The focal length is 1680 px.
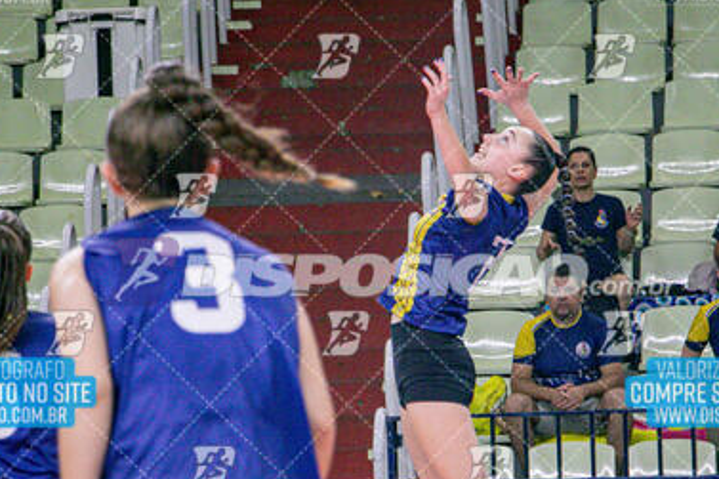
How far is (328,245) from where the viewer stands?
9743mm

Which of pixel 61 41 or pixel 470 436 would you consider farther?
pixel 61 41

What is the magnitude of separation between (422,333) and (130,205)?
3262mm

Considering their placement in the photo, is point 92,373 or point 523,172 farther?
point 523,172

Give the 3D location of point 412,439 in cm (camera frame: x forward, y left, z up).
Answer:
(630, -20, -75)

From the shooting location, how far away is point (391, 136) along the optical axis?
10526mm

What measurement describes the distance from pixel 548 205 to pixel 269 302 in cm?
639

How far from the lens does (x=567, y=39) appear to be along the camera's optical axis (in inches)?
434

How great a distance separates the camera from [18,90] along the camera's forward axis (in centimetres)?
1088

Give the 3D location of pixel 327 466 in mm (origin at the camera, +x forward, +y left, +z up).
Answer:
(3051, 59, -412)

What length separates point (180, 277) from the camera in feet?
9.95

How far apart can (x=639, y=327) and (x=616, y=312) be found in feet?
0.89

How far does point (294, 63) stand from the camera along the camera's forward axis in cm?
1132

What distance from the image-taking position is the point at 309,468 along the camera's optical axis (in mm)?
3021

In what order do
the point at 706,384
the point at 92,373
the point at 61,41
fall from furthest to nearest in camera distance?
the point at 61,41 > the point at 706,384 > the point at 92,373

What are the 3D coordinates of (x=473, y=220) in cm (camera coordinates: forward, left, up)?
(607, -41, 7)

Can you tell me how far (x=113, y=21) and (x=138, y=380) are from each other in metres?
7.20

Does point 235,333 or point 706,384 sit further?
point 706,384

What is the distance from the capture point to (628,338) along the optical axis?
340 inches

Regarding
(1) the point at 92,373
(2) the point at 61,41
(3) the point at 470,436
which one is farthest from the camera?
(2) the point at 61,41

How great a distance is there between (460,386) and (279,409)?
10.6 feet

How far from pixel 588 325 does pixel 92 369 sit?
5.65m

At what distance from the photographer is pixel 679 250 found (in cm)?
927
